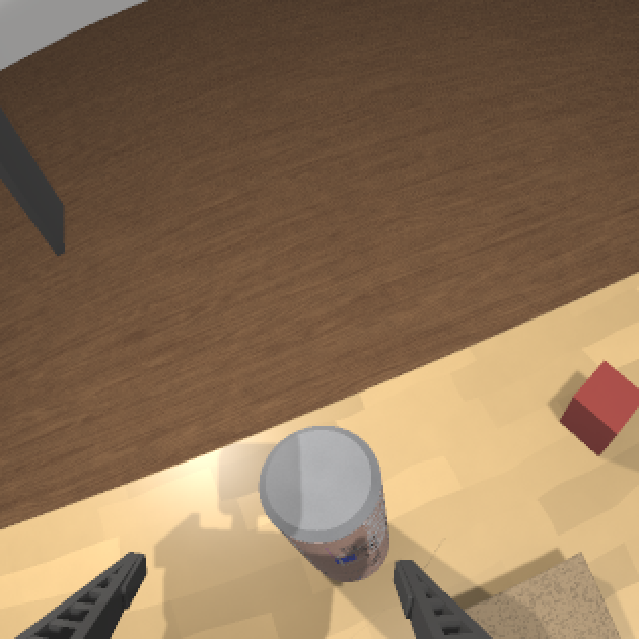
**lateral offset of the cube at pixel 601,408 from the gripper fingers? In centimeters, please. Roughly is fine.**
Right: 20 cm.

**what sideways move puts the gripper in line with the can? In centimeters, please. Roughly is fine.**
Right: 2 cm.

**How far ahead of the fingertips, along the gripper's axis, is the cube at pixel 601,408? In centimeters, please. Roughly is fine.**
About 15 cm.

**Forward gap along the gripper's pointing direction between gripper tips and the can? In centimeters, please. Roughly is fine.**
About 6 cm.

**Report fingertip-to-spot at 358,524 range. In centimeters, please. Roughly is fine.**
About 7 cm.

